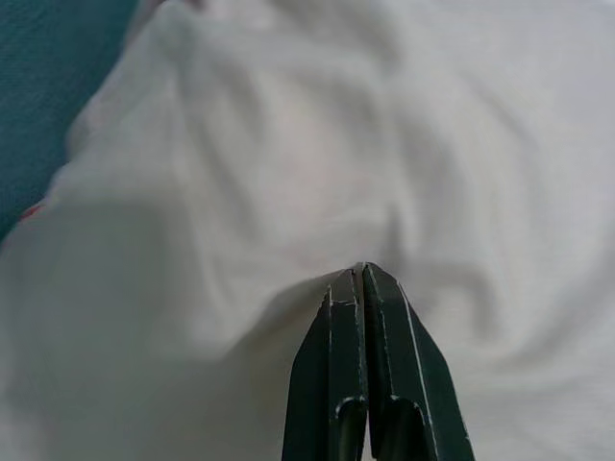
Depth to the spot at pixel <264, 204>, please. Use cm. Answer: around 10.5 centimetres
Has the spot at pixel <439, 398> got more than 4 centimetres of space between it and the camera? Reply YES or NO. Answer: YES
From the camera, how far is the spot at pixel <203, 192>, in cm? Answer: around 10.8 centimetres
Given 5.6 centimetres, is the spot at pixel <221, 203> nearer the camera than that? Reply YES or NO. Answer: NO
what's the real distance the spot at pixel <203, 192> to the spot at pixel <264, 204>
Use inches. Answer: around 0.7 inches
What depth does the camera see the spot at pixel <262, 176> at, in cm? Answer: around 10.5 centimetres
